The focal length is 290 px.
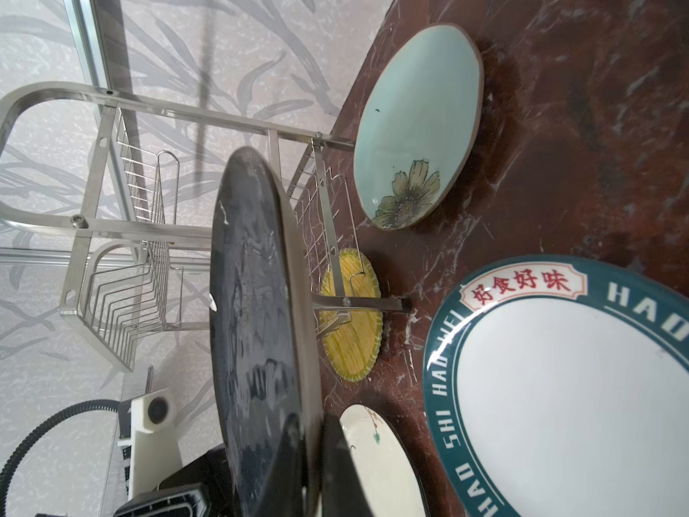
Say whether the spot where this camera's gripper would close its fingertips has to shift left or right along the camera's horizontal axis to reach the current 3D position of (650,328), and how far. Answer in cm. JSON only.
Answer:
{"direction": "right", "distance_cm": 16.9}

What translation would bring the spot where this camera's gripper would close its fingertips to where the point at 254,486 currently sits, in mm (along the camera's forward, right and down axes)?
(46, -32, 55)

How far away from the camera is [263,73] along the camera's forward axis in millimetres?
484

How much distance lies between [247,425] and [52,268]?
3.215 ft

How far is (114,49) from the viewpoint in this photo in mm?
397

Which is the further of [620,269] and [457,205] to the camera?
[457,205]

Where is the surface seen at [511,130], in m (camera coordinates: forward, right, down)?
(0.256, 0.133, -0.097)

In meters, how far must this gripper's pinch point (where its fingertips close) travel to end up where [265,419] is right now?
0.037

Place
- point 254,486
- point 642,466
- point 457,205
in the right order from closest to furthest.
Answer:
point 254,486 → point 642,466 → point 457,205

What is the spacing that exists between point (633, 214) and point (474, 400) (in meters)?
0.164

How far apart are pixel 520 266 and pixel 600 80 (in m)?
0.118

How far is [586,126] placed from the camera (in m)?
0.212

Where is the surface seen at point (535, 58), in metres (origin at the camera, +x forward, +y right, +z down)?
(0.243, 0.142, -0.142)

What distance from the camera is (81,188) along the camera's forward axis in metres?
0.583

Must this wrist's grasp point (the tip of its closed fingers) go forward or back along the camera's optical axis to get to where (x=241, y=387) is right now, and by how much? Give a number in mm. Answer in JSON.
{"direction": "forward", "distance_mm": 51}

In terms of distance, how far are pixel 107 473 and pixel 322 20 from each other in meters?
0.949

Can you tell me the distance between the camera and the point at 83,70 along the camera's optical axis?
373 mm

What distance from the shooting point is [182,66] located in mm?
443

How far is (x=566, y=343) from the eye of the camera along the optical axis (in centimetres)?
20.6

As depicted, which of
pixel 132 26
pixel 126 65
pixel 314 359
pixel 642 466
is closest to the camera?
pixel 314 359

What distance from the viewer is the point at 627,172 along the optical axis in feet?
0.633

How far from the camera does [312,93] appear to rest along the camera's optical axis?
533mm

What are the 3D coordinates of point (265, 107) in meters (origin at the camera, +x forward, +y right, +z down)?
(0.536, -0.153, -0.266)

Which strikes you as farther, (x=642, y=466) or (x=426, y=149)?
(x=426, y=149)

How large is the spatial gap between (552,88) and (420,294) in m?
0.196

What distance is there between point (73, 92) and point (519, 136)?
0.428 metres

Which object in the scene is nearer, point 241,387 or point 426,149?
point 241,387
